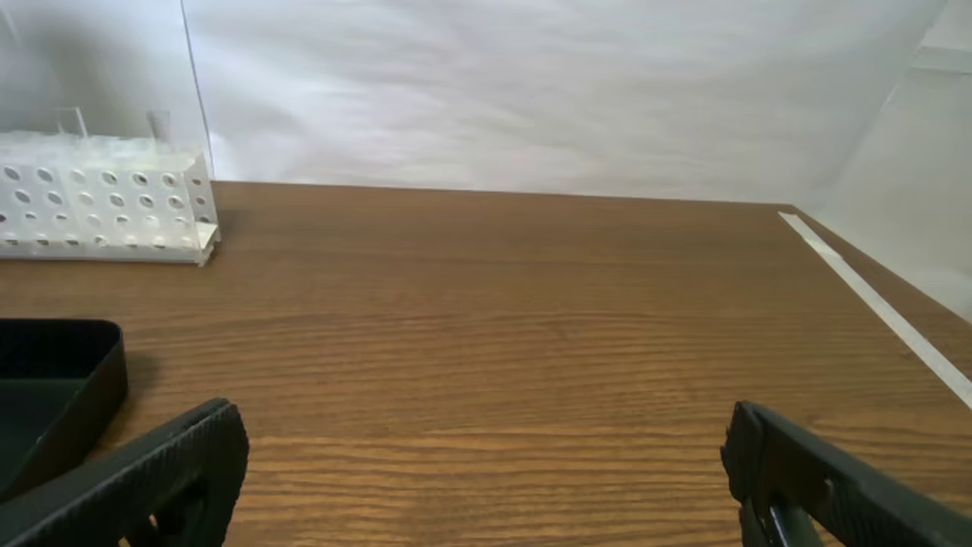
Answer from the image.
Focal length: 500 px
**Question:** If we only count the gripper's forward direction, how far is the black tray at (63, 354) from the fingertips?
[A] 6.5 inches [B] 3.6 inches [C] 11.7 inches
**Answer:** A

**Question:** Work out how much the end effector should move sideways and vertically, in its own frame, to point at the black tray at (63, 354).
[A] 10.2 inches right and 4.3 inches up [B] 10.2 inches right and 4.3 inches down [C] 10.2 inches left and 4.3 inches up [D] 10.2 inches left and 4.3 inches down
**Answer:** D

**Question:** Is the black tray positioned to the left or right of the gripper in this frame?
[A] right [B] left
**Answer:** B

